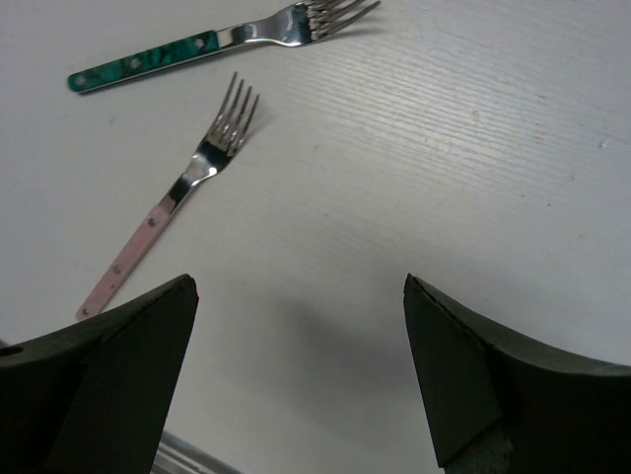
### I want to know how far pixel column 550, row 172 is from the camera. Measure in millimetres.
About 205 mm

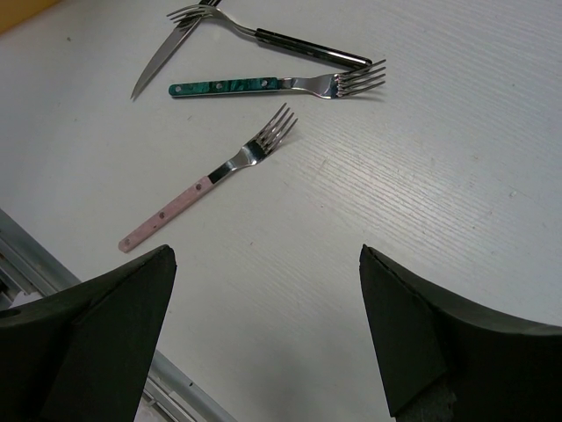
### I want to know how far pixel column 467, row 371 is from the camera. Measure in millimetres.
About 65 mm

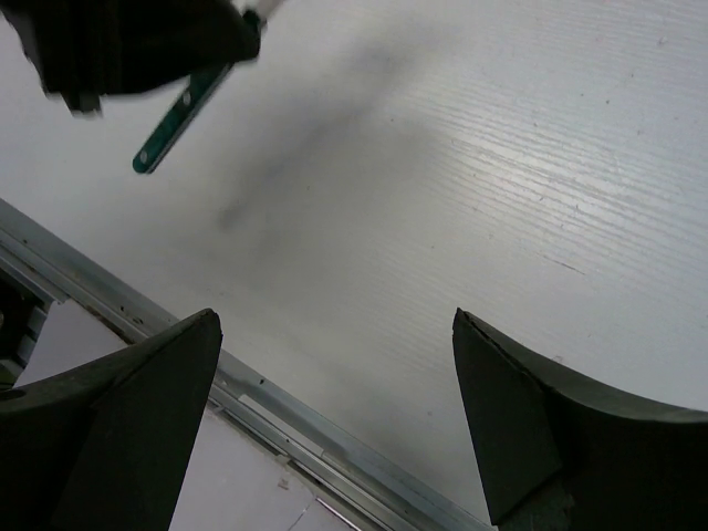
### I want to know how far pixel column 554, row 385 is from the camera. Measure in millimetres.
About 84 mm

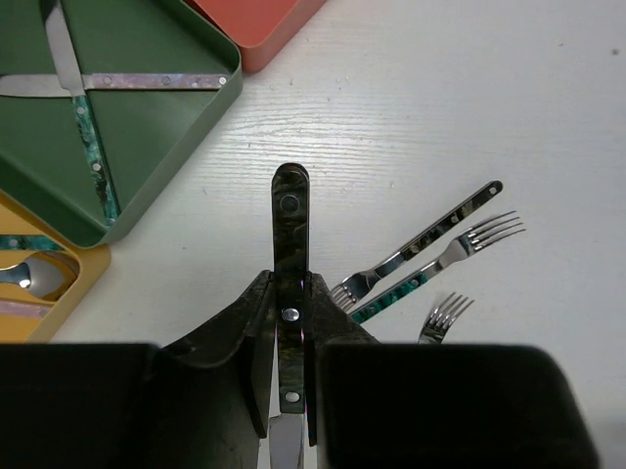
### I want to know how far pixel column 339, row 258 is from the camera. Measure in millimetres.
About 350 mm

